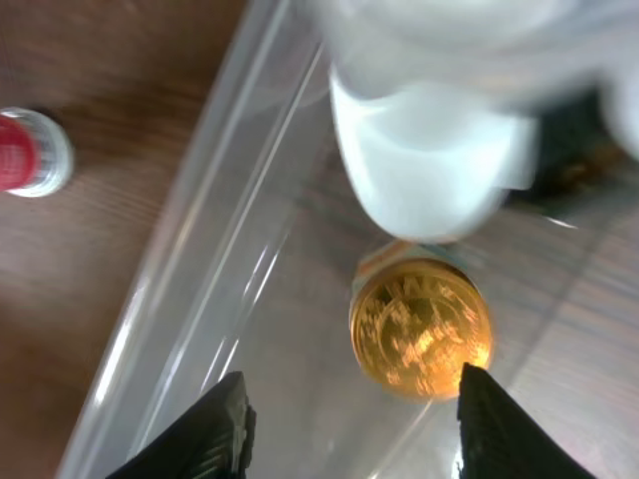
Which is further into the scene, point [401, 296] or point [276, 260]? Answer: Point [276, 260].
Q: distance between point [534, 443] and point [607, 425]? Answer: 15.0 cm.
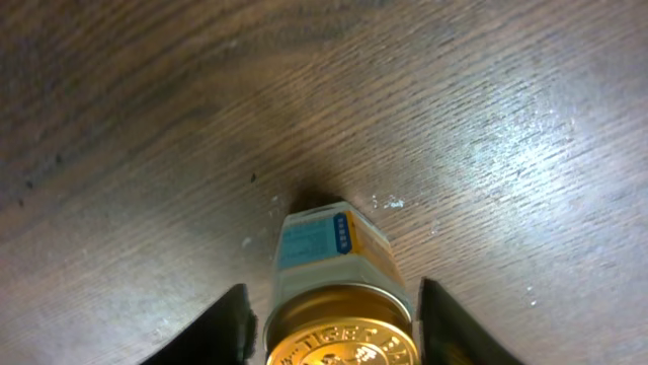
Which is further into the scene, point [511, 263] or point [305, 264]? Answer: Point [511, 263].
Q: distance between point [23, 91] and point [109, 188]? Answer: 3.6 cm.
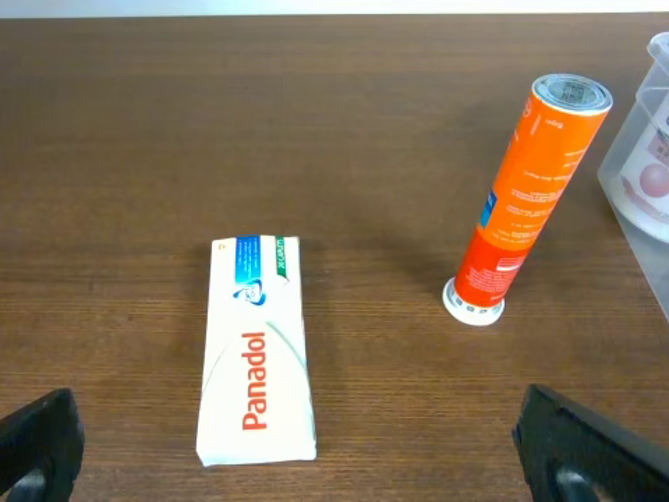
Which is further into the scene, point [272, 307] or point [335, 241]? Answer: Point [335, 241].
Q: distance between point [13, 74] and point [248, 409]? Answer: 46.0 cm.
